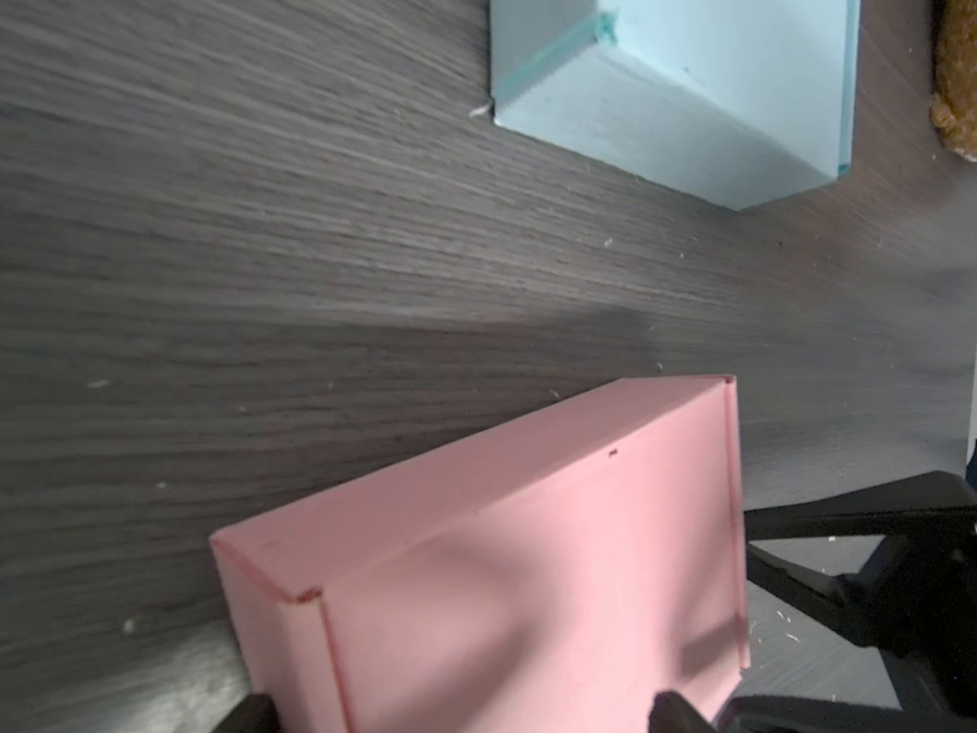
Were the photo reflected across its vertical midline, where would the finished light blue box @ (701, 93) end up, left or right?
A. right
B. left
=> B. left
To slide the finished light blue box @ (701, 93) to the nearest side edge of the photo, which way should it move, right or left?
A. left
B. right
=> B. right
